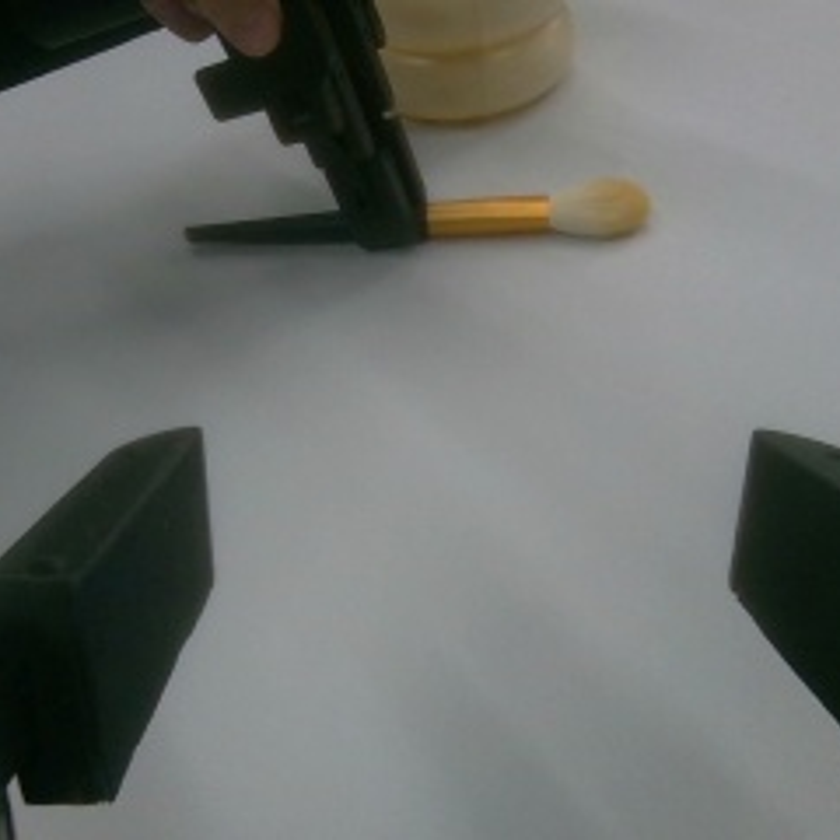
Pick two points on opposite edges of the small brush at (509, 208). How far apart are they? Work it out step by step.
Actual span ≈ 8.1 cm
Endpoints: (428, 208), (649, 208)
Span in pixels = 649 - 428 = 221 px
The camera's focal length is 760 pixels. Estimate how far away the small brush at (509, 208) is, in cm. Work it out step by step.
Distance from the camera = focal length * actual span / span in pixels = 760 * 8.1 / 221 = 27.9 cm
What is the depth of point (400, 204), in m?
0.28
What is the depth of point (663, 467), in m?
0.21
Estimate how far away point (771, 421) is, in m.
0.22
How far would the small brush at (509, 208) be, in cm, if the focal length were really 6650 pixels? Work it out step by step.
Distance from the camera = focal length * actual span / span in pixels = 6650 * 8.1 / 221 = 243.7 cm
